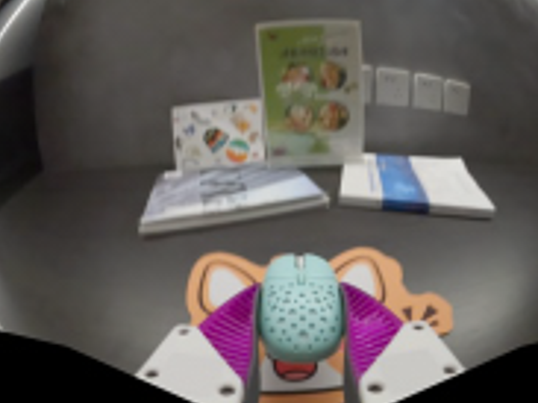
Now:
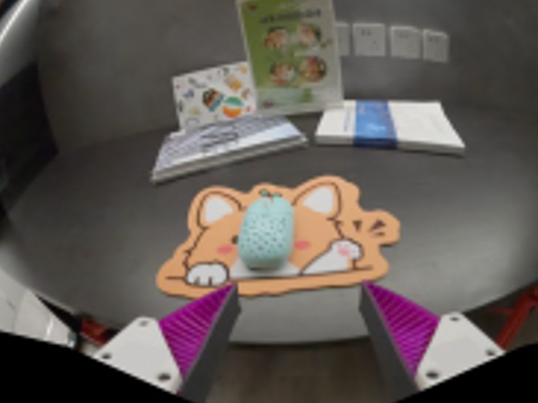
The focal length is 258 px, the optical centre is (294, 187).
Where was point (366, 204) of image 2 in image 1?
[411, 285]
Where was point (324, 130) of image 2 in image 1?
[348, 190]
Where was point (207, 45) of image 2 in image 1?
[215, 76]
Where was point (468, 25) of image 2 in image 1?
[489, 74]
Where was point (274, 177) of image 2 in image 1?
[295, 247]
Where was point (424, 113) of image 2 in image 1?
[448, 170]
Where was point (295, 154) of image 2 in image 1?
[315, 216]
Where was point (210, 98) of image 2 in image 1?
[212, 138]
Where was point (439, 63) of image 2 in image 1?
[459, 115]
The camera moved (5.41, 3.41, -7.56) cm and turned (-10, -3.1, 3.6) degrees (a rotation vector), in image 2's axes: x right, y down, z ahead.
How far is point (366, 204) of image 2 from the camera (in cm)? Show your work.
In image 1: (411, 285)
Lens distortion: too large to triangulate
Depth by eye: about 33.9 cm
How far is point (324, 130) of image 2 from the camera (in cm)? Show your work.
In image 1: (348, 190)
Lens distortion: small
Corrected for the turn = (348, 190) rotated by (10, 3.1, -3.6) degrees = (362, 140)
Shift in x = 362 - 324 = 38 px
Pixels from centre = 362 - 294 = 68 px
Depth = (focal length * move right - pixels from centre * move ahead) / shift = (258 * 5.41 - 68 * (-7.56)) / 38 = (1395.78 - (-514.08)) / 38 = 1909.86 / 38 = 50.3 cm
